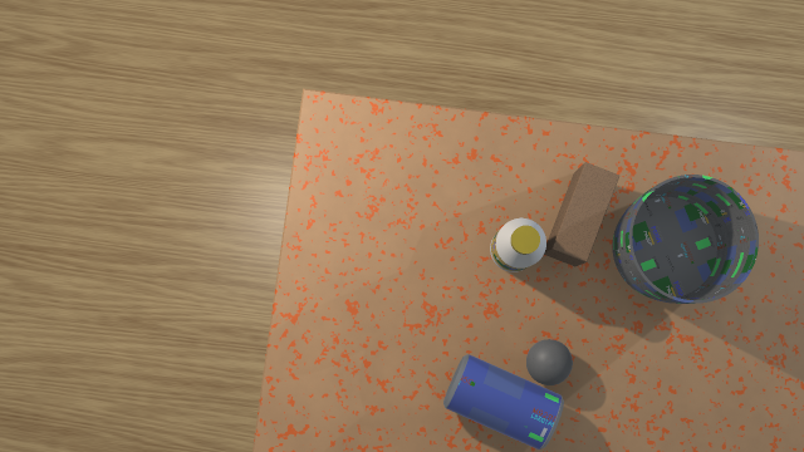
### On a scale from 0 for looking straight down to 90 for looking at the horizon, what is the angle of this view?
About 6°.

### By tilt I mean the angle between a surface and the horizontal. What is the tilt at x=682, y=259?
About 0°.

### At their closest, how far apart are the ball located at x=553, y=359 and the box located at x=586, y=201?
About 9.0 cm.

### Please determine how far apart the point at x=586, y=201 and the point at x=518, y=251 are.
About 11.0 cm.

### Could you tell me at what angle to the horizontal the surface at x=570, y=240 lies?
About 0°.

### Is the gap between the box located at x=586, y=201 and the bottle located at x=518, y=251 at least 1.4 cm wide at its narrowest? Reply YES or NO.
NO.

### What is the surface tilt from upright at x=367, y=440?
About 90°.

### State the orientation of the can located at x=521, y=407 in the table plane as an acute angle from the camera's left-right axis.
About 24°.

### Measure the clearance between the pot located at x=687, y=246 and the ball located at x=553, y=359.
About 10.2 cm.

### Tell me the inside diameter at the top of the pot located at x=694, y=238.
About 13.1 cm.

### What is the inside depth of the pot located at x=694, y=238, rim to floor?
About 11.9 cm.

